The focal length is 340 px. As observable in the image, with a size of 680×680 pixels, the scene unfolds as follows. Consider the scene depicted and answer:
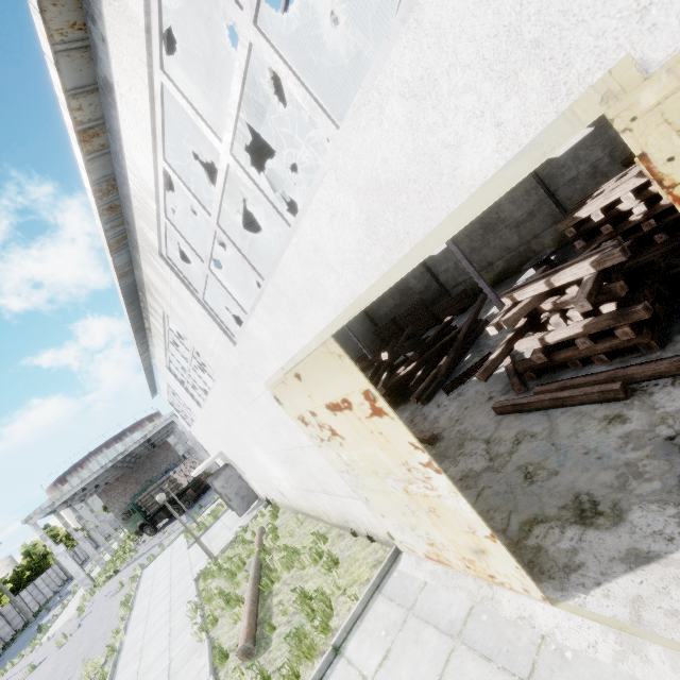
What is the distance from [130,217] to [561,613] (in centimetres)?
819

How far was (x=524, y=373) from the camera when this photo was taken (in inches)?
321

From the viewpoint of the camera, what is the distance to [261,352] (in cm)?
536

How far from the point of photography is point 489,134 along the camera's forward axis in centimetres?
167

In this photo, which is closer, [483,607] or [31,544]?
[483,607]

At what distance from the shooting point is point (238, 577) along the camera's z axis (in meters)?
10.5

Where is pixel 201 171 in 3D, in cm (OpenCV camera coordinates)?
(-279, -338, 683)

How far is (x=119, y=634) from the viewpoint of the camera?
511 inches

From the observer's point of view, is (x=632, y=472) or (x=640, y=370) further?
(x=640, y=370)

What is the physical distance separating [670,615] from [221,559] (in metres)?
12.8

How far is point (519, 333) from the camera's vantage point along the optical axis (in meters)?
8.30

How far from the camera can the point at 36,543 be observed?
217 ft

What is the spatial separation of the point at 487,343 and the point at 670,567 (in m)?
9.63

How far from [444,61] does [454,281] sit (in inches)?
836

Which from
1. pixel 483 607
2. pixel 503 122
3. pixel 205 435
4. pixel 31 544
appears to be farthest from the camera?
pixel 31 544

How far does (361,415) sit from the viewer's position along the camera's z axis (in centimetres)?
422

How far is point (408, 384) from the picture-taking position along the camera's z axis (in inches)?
541

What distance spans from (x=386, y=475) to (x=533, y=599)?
2.12 m

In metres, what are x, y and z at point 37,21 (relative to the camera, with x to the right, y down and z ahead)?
(-2.87, -3.03, 3.23)

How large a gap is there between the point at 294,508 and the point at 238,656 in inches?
190

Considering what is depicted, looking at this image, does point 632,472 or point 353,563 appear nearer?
point 632,472

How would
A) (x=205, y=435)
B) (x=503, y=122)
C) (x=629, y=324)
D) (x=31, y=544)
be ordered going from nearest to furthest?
(x=503, y=122) → (x=629, y=324) → (x=205, y=435) → (x=31, y=544)

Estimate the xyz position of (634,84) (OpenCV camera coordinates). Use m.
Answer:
(1.08, -0.94, 1.25)
